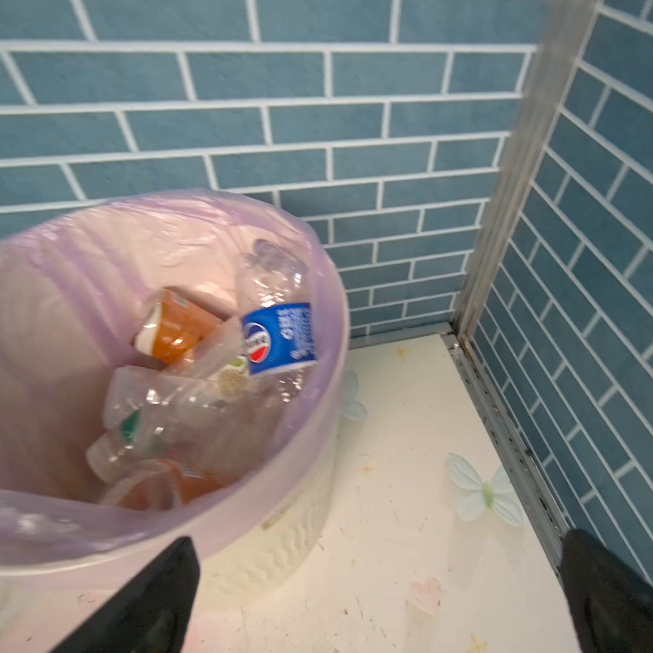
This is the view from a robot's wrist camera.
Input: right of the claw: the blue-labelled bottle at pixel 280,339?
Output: No
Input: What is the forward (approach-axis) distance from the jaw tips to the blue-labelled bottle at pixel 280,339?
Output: Approx. 17.7 cm.
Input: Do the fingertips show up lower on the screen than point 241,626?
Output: No.
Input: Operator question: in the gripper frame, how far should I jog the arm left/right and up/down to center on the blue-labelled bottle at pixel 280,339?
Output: Left by 6.8 cm; down by 3.3 cm.
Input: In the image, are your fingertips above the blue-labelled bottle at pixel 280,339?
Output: No.
